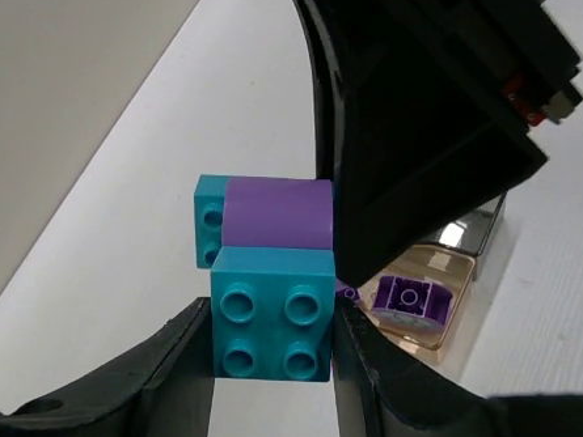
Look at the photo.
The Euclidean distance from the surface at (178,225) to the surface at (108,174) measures 143 millimetres.
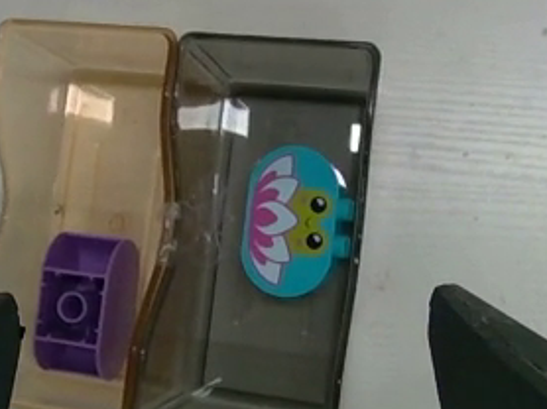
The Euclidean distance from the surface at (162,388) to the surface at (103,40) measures 147 millimetres.
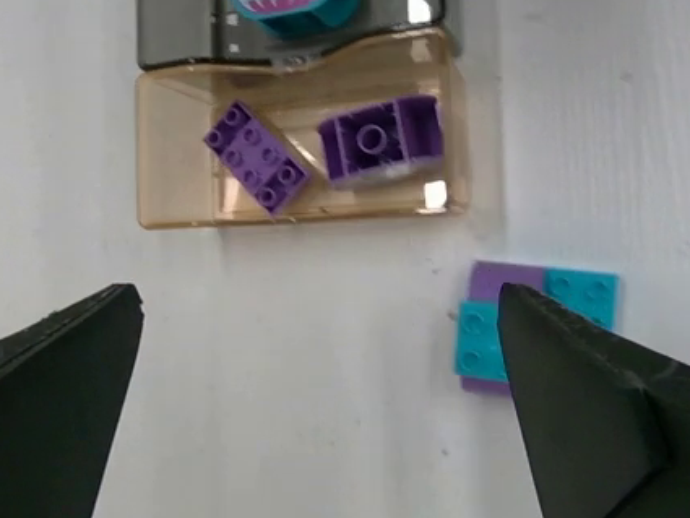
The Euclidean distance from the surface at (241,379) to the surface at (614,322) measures 205 millimetres.
